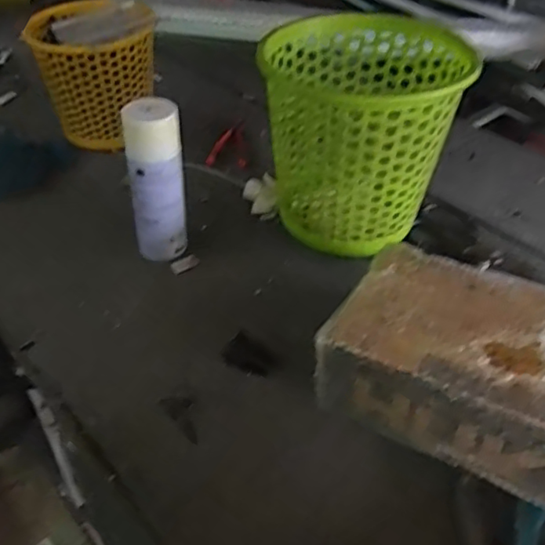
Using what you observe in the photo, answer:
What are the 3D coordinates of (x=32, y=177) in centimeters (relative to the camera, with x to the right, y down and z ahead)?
(-41.1, -16.3, 99.6)

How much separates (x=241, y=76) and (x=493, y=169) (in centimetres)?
50.9

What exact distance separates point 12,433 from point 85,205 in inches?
52.47

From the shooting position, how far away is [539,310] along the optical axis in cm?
57.1

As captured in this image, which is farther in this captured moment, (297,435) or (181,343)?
(181,343)

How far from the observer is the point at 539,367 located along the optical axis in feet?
1.698

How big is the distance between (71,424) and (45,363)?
9.2 centimetres

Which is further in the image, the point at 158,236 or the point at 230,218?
the point at 230,218

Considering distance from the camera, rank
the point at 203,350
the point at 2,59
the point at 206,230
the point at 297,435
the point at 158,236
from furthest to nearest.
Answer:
the point at 2,59 > the point at 206,230 > the point at 158,236 > the point at 203,350 > the point at 297,435

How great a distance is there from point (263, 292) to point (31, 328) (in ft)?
0.943

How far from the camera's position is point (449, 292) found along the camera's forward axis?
59.5 centimetres

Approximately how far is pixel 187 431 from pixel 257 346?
135 mm

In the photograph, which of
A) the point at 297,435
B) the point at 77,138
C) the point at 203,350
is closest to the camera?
the point at 297,435

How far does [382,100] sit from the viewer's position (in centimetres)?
63.5

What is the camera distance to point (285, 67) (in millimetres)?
807

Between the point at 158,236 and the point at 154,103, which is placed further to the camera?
the point at 158,236

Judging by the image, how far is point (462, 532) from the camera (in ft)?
1.708

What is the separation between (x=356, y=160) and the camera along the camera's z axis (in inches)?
27.29

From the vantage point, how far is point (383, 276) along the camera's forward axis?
2.027 feet

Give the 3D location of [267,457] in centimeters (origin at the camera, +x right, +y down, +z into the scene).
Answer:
(-0.6, 17.9, 57.7)

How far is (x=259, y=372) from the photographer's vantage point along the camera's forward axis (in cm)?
66.1

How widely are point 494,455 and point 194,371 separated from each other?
313mm

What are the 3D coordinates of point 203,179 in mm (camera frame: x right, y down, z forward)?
(-112, -149, 958)
